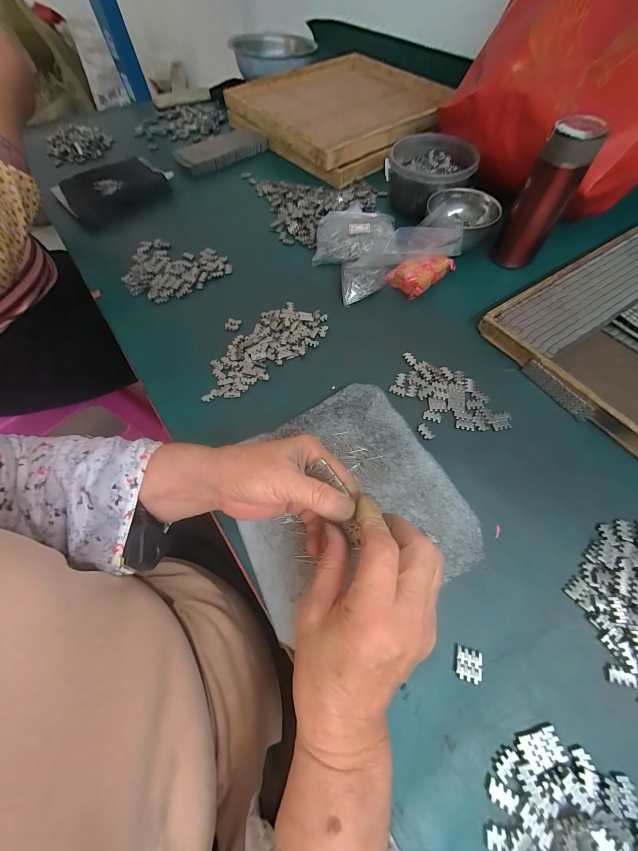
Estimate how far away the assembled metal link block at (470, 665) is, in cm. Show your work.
Opposite edges: (468, 647), (468, 683)
Actual span ≈ 2.9 cm
Span in the image = 683 - 647 = 36 px
Focal length ≈ 310 px
Depth = focal length · actual span / span in the image = 310 · 2.9 / 36 = 25.0 cm
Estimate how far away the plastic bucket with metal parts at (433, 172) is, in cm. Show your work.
Opposite edges: (384, 164), (479, 164)
Actual span ≈ 16.4 cm
Span in the image = 479 - 384 = 95 px
Depth = focal length · actual span / span in the image = 310 · 16.4 / 95 = 53.5 cm
